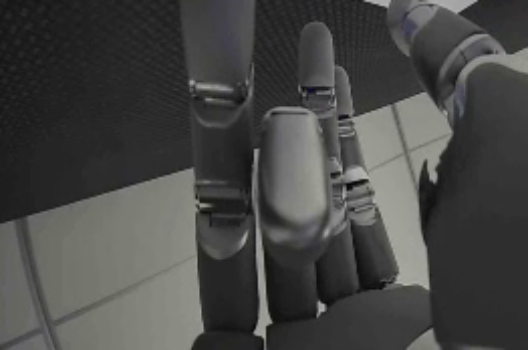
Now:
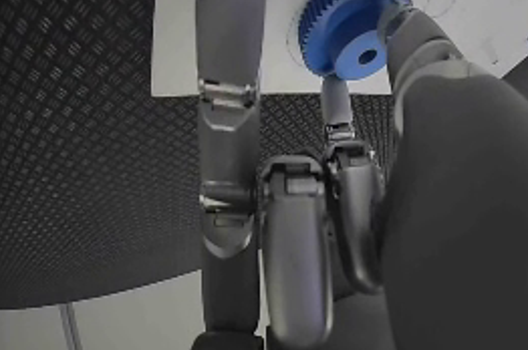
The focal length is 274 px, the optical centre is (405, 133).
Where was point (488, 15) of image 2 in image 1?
out of view
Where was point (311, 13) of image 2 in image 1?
out of view
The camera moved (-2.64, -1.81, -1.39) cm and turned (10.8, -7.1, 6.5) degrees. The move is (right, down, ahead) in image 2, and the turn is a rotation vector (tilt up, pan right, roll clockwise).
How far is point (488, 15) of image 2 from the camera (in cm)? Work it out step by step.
Same point in image 1: out of view, so can't triangulate
Estimated depth: about 20.7 cm
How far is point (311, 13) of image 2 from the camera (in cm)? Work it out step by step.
Same point in image 1: out of view, so can't triangulate
Estimated depth: about 10.7 cm
